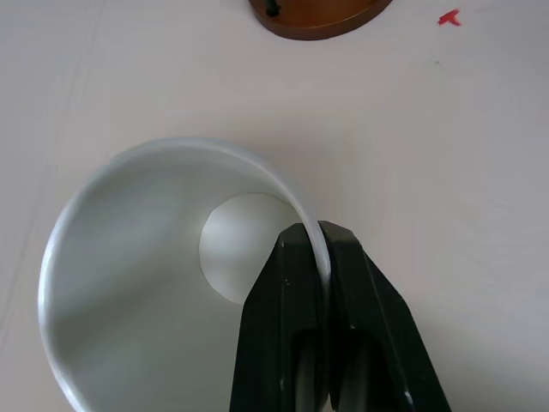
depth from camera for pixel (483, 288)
14.2 cm
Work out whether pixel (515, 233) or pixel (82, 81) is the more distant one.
pixel (82, 81)
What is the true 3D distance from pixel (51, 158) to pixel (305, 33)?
19.5 cm
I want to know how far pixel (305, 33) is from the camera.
20.1 cm
